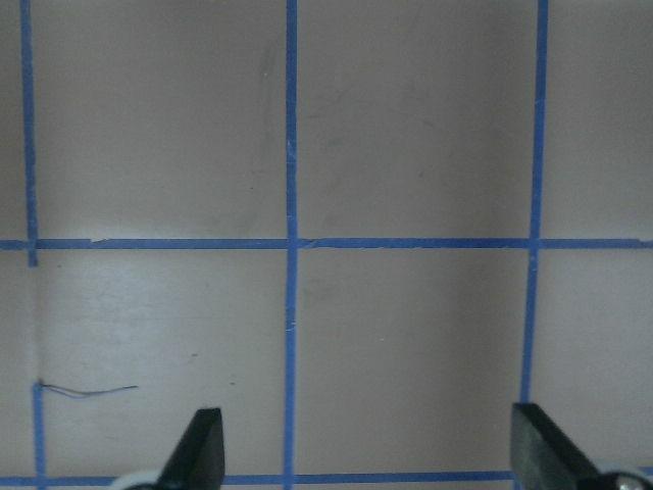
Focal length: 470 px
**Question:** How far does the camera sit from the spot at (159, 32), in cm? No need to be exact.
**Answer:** Around 44cm.

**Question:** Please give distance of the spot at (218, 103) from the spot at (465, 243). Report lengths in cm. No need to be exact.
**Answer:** Around 27cm.

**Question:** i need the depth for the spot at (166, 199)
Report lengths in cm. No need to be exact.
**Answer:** Around 45cm.

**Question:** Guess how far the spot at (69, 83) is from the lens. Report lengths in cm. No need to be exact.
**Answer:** Around 44cm.

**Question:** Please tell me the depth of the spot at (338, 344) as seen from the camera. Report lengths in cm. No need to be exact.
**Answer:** Around 47cm.

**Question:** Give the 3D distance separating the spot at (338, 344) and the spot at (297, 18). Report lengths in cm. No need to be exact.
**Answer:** Around 31cm.

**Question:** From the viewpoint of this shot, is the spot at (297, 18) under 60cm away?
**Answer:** Yes.

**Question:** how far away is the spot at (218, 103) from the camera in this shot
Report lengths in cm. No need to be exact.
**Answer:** Around 45cm.

